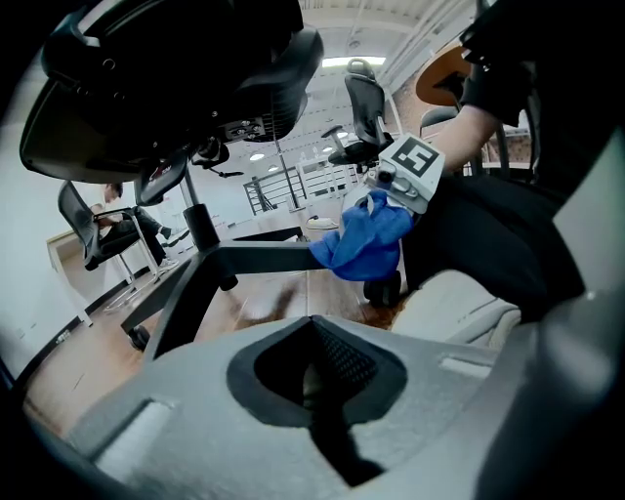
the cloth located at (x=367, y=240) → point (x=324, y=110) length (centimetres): 439.8
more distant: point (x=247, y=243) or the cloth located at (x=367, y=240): point (x=247, y=243)
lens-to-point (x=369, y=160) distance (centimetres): 96.6
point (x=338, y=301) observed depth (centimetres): 27.0
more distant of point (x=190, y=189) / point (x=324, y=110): point (x=324, y=110)
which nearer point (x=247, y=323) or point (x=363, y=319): point (x=363, y=319)
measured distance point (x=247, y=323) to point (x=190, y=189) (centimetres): 27.5
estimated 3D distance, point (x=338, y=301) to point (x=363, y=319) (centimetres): 6.7
